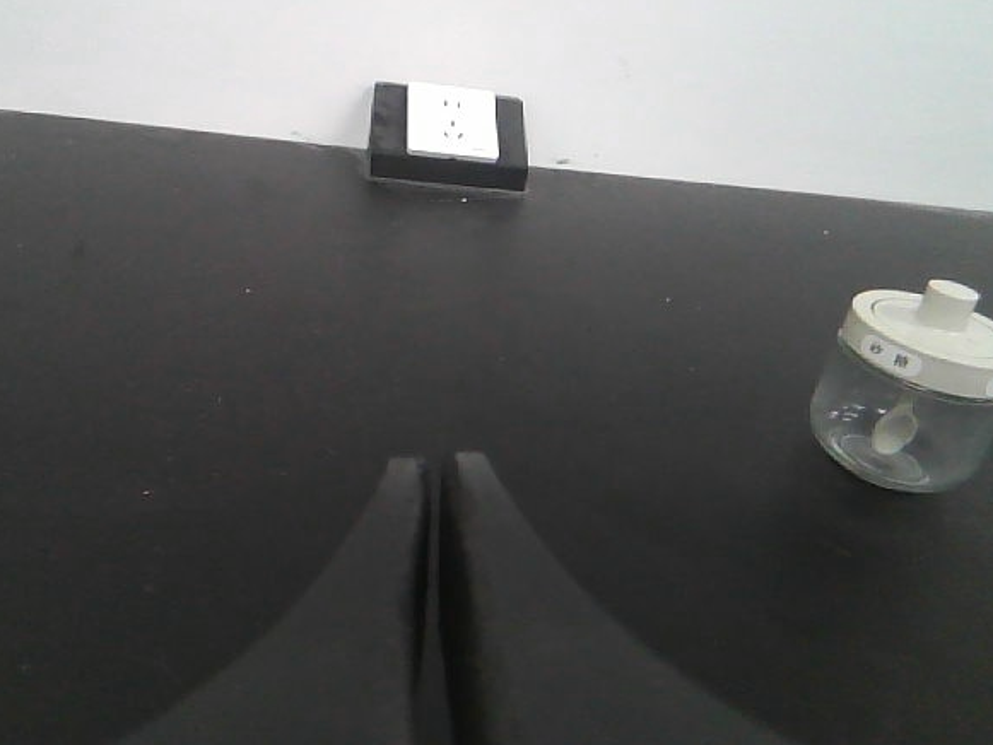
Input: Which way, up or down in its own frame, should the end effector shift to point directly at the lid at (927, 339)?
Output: down
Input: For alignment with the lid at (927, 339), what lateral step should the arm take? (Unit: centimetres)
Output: right: 23.5 centimetres
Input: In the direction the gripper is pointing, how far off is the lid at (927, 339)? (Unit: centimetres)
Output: about 26.1 centimetres
